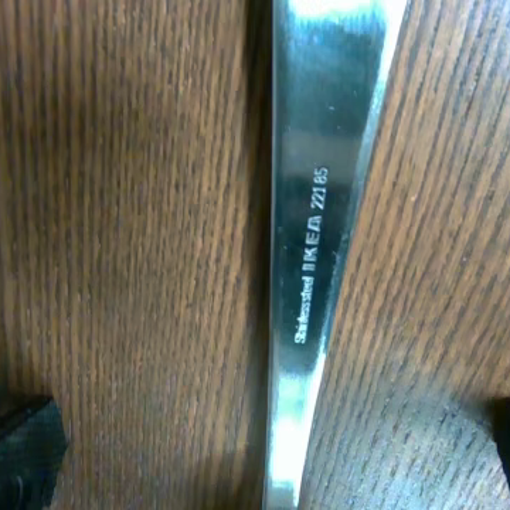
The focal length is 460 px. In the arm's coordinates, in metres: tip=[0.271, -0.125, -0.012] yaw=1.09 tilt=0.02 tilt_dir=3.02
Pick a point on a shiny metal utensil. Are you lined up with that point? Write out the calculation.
Shiny metal utensil: pixel (333, 34)
Going straight down, the gripper lands at: (274, 421)
Error right in the image ≈ 0.009 m
Error up in the image ≈ 0.072 m
Image right, in the arm's axes = (cos(yaw), sin(yaw)) = (cos(1.09), sin(1.09)) = (0.462, 0.887)
Image up, in the arm's axes = (-sin(yaw), cos(yaw)) = (-0.887, 0.462)
Move = error right × image right + error up × image up = 0.009 × (0.462, 0.887) + 0.072 × (-0.887, 0.462) = (-0.060, 0.041) m
New position = tip + move = (0.271, -0.125) + (-0.060, 0.041) = (0.211, -0.084) m
Distance to move = √((-0.060)² + 0.041²) = 0.073 m
Lined up (within 0.02 m)? 0.073 ≥ 0.02, so no
